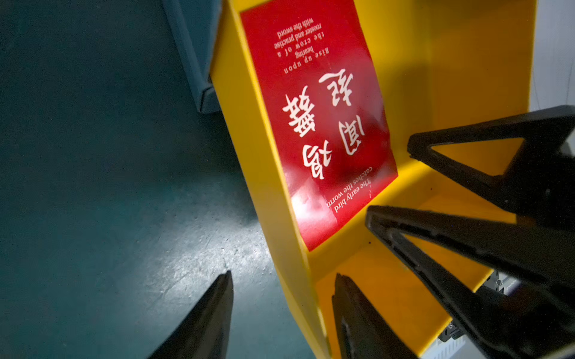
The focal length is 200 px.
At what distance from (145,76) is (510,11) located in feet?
0.822

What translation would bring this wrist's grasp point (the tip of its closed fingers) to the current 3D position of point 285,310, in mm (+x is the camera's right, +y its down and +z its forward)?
(1, 87, 121)

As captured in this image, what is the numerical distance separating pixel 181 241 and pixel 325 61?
166 millimetres

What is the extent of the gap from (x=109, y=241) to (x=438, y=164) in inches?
9.78

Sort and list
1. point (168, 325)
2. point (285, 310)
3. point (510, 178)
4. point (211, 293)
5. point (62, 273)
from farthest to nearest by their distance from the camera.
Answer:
point (285, 310)
point (168, 325)
point (62, 273)
point (510, 178)
point (211, 293)

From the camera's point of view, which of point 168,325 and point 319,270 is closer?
point 319,270

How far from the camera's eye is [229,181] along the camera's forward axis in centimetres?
18.1

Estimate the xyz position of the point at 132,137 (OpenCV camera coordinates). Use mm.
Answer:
(-114, -25, 150)

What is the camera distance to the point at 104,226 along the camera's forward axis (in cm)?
14.7

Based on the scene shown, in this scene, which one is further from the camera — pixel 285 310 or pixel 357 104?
pixel 285 310

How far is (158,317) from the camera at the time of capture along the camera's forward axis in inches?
6.55

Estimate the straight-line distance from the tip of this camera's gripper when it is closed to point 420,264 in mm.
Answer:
71

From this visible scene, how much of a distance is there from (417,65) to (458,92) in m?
0.039

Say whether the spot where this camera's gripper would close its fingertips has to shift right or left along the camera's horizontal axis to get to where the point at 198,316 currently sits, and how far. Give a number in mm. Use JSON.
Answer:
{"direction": "left", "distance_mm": 29}

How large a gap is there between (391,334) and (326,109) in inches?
3.77

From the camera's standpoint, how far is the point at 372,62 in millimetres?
127

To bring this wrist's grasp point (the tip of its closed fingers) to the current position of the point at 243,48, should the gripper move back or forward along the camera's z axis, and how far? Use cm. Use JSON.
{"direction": "back", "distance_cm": 3.2}

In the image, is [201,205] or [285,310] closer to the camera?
[201,205]

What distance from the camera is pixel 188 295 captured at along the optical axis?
17.4cm

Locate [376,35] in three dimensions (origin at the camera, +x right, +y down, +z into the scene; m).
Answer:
(0.065, -0.091, 0.142)

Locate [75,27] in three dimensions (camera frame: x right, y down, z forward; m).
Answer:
(-0.139, -0.091, 0.133)

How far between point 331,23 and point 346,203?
99 millimetres

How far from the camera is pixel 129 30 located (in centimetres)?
14.5

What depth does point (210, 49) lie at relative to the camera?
0.084 meters

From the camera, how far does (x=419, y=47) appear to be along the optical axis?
162mm

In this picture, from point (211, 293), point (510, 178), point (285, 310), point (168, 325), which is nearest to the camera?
point (211, 293)

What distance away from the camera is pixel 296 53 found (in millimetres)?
103
